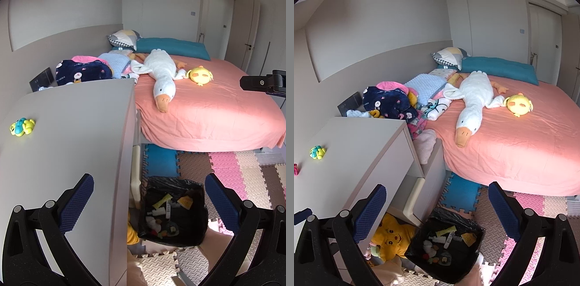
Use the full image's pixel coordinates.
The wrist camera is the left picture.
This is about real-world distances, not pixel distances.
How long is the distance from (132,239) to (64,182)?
0.708 meters

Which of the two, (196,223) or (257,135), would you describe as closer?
(196,223)

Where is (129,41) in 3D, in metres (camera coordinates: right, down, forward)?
(-0.187, -1.299, 1.385)

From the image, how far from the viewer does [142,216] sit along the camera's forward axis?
633 millimetres

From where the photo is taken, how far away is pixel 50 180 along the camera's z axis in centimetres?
17.4

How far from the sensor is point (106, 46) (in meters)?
1.321

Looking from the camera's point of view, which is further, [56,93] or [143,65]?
[143,65]

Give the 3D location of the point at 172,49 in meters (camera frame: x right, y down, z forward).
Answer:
(0.376, -1.250, 1.466)

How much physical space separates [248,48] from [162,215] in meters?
2.960

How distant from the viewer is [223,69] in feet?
4.258

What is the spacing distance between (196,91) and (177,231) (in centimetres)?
95.1

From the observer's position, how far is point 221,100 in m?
0.819

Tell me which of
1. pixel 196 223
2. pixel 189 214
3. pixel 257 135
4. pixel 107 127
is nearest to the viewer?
pixel 107 127

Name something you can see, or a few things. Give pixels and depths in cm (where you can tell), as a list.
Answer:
- black bag (172, 214): 75.5 cm
- yellow-blue toy (22, 127)

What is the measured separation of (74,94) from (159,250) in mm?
892

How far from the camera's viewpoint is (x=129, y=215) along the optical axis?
777 millimetres

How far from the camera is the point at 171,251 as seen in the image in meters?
0.623

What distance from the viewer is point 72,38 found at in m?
0.638
